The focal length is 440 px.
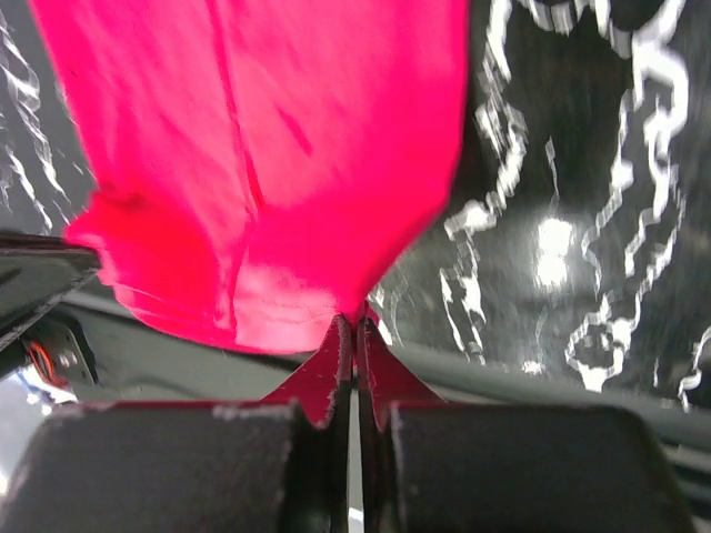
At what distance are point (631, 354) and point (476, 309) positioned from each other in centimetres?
7.0

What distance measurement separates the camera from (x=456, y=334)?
22.4 cm

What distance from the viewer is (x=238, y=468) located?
31mm

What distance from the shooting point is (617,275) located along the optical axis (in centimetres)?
17.9

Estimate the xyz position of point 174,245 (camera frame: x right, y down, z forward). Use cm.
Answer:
(-10.1, -1.4, 23.7)

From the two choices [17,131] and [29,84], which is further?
[17,131]

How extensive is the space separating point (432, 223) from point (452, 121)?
0.047m

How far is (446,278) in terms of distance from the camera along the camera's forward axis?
0.692 ft

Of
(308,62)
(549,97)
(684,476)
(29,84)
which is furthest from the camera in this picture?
(29,84)

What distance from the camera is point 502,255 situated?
0.195m

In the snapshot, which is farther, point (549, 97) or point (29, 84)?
point (29, 84)

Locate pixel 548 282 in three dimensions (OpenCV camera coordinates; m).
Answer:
(0.083, 0.005, 0.192)

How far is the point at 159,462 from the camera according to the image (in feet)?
0.102

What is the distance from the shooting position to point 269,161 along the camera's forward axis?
214 mm

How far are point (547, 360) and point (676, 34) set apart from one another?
139 mm

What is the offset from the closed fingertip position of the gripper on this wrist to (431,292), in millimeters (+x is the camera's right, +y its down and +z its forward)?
(38, -9, 69)

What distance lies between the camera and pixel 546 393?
21.8 centimetres

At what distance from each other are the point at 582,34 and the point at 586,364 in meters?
0.140

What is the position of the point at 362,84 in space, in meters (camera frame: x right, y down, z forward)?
(0.001, -0.078, 0.182)

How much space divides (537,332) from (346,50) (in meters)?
0.152

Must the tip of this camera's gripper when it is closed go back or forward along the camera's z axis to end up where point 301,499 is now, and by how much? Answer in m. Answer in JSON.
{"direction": "back", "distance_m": 0.106}

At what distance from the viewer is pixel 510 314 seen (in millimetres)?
206

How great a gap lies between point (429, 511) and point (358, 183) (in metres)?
0.181

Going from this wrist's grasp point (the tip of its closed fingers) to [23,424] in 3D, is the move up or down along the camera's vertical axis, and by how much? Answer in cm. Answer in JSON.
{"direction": "down", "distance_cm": 16.4}

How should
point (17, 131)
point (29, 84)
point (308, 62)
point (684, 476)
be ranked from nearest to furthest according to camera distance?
1. point (308, 62)
2. point (684, 476)
3. point (29, 84)
4. point (17, 131)

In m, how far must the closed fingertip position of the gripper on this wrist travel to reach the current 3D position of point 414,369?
0.108

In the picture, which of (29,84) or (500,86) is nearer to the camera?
(500,86)
